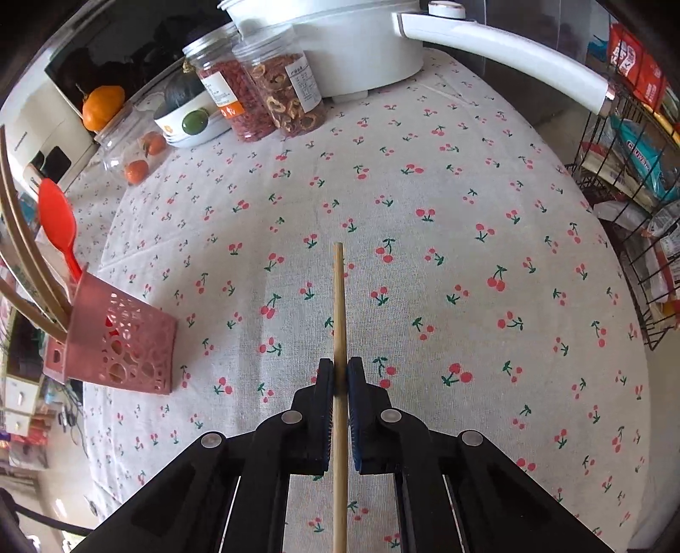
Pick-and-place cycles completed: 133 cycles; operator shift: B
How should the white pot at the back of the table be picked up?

Grip it firmly by its long handle and keep it level.

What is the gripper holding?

A thin wooden stick

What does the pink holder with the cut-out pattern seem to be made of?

Plastic

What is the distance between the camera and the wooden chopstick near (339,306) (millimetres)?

Maybe 134 millimetres.

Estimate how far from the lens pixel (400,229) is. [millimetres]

Depth: 169 millimetres.

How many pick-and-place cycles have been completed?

133 cycles

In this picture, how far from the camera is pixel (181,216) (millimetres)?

Around 231 millimetres.

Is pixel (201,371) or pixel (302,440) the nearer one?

Pixel (302,440) is nearer.

